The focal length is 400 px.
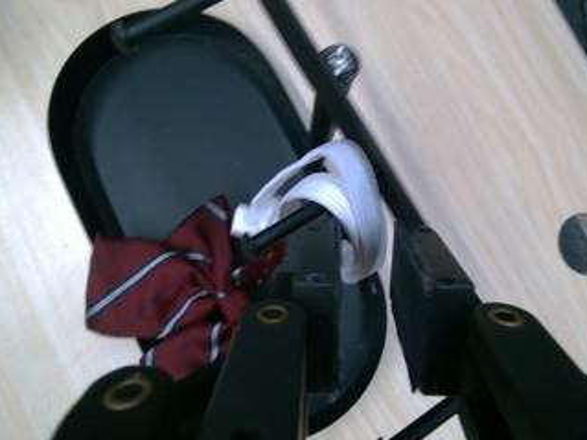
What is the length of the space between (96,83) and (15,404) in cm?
22.4

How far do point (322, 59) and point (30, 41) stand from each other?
0.951 feet

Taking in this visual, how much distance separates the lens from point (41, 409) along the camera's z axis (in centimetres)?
27.4

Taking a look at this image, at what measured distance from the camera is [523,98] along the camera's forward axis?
31.3 centimetres

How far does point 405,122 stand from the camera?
1.008 ft

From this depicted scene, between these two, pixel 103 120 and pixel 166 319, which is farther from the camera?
pixel 103 120

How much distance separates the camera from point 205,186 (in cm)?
29.3

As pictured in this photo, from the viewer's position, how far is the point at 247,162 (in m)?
0.296

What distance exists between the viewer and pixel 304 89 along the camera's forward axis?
0.308 metres

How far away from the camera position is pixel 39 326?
281 mm

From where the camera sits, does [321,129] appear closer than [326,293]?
No

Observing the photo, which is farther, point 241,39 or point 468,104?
point 468,104

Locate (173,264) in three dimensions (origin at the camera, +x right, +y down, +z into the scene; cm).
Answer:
(-7.4, 2.8, 25.7)

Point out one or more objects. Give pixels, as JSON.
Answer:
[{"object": "red striped bow tie", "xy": [164, 284]}]

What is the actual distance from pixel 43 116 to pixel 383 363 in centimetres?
30.1

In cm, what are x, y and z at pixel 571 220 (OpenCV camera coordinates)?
(22.5, 0.0, 30.5)

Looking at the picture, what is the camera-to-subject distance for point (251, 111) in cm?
30.1

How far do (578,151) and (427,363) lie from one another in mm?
325
